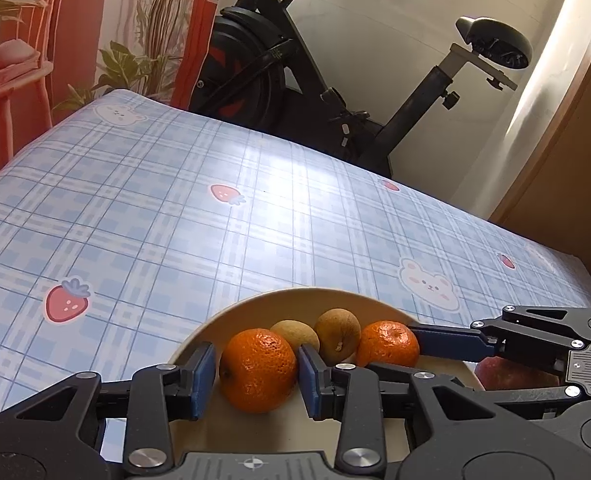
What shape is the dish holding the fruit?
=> The dish is round.
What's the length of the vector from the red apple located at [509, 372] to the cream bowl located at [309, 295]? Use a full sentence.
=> The cream bowl located at [309, 295] lies at a distance from the red apple located at [509, 372] of about 13.4 cm.
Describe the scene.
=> A black gripper reaches over a dish of fruit, with an orange citrus fruit between its jaws. The dish sits on a table with a blue and white checked cover printed with strawberries and white cartoon faces. An exercise bike stands behind the table.
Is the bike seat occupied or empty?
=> The bike seat is empty.
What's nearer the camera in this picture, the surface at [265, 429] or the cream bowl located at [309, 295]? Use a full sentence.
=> From the camera's viewpoint, the closer of the surface at [265, 429] and the cream bowl located at [309, 295] is the surface at [265, 429].
